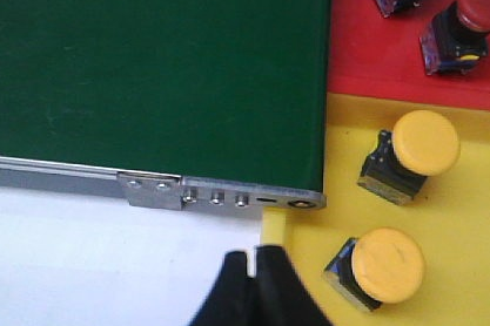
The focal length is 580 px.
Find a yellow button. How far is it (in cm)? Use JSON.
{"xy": [424, 138], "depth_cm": 31.9}
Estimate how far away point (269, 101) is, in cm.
32.6
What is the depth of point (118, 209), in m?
0.369
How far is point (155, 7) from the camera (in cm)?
33.8
